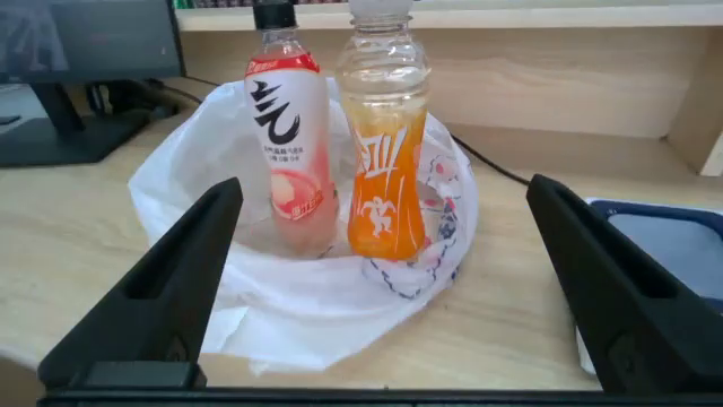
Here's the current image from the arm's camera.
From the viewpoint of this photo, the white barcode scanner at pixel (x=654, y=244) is 0.25 m away.
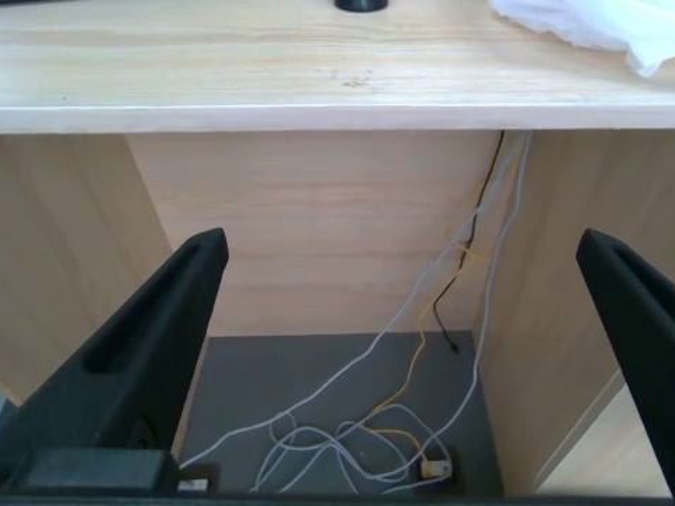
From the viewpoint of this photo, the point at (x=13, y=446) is 0.07 m away.
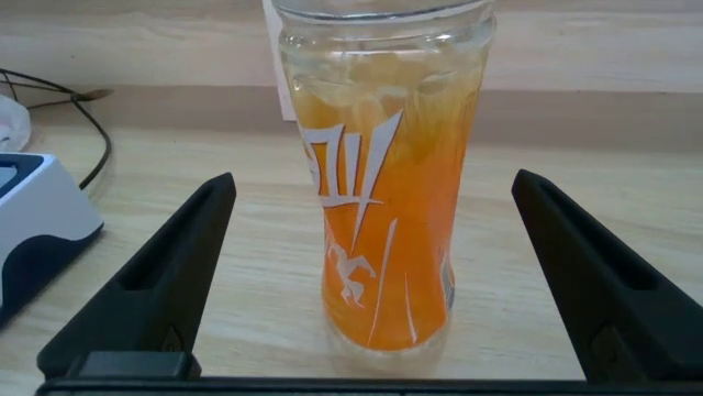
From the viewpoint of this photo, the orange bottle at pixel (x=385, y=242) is 0.13 m away.
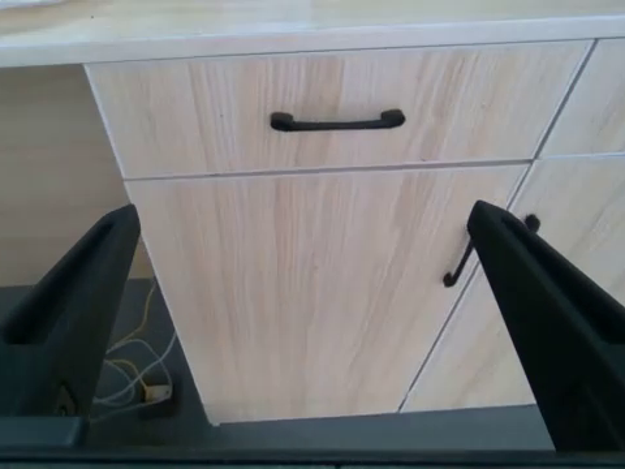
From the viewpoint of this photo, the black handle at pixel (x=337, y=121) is 0.44 m away.
